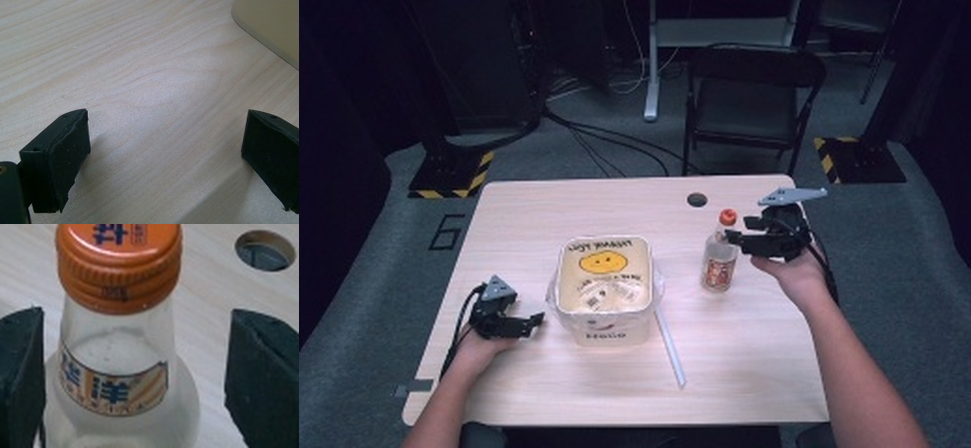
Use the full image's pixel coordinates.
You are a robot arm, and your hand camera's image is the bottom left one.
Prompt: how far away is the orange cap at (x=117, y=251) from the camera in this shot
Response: Depth: 3.5 in.

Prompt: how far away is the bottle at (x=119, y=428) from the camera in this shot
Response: Depth: 5.4 in.

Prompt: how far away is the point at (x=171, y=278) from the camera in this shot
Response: Depth: 3.9 in.

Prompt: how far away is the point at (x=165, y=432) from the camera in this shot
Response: Depth: 5.8 in.

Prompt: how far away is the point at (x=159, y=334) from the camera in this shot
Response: Depth: 4.5 in.

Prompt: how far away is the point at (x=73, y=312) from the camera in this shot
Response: Depth: 4.2 in.

